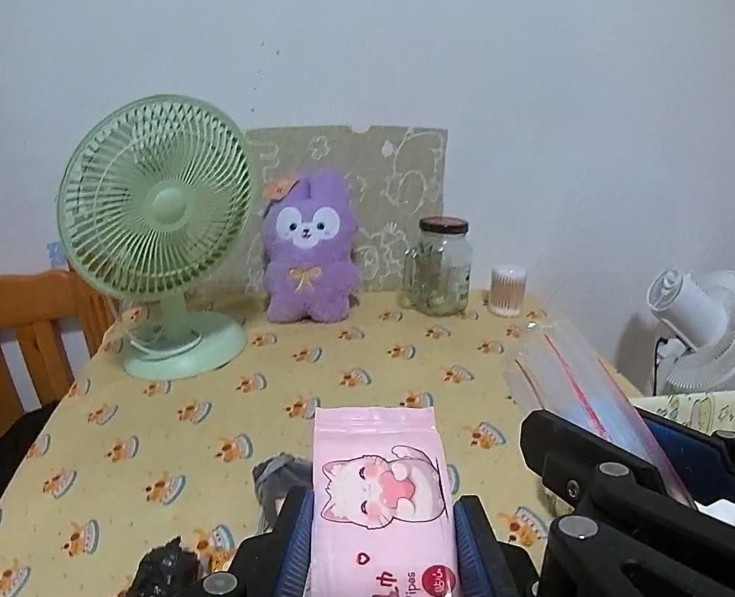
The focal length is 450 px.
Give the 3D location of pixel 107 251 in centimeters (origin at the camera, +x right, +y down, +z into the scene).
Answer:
(-25.1, -5.7, 38.5)

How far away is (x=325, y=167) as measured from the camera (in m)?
0.683

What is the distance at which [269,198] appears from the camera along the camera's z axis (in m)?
0.674

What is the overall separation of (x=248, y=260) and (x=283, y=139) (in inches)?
8.04

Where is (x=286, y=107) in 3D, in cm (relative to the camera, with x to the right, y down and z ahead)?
(-12.3, -29.9, 64.1)

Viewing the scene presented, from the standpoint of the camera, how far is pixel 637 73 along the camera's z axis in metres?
0.670

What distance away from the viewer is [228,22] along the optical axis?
22.61 inches

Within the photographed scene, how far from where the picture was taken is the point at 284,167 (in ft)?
2.212

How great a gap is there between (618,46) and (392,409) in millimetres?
862

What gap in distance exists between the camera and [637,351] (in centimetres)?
88.8

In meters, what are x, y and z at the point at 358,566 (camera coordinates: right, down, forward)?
(-0.003, 0.065, 0.096)

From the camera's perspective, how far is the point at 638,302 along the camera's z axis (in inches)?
33.22

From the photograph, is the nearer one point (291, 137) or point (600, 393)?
point (600, 393)

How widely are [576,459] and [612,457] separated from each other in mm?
11

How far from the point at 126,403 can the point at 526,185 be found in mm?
691

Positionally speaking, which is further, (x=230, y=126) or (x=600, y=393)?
(x=230, y=126)

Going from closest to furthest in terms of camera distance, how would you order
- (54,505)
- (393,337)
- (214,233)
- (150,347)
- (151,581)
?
(151,581)
(54,505)
(214,233)
(150,347)
(393,337)

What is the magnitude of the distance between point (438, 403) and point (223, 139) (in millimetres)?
356

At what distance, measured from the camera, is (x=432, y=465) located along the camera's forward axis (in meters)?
0.122

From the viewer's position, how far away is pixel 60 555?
24.4 cm

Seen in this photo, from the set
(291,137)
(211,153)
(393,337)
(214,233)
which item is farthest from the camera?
(291,137)

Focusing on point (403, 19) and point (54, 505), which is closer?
point (54, 505)

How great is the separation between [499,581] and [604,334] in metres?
0.924
